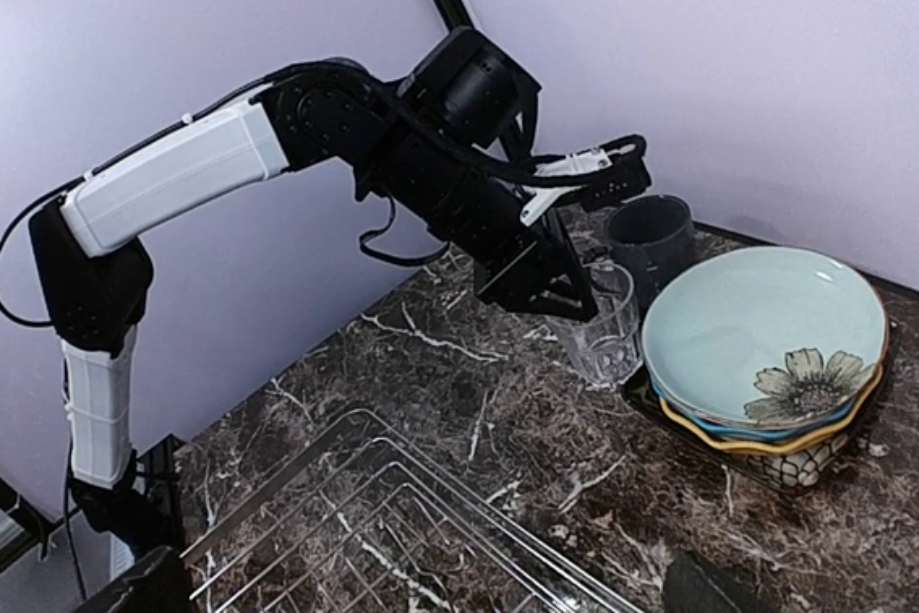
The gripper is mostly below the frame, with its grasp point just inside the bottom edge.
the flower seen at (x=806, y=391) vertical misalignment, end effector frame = Down 10cm.
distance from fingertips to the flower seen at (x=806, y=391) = 35cm.
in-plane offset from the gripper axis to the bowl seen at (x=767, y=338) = Right 26cm and down 10cm.
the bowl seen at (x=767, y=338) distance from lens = 37cm.
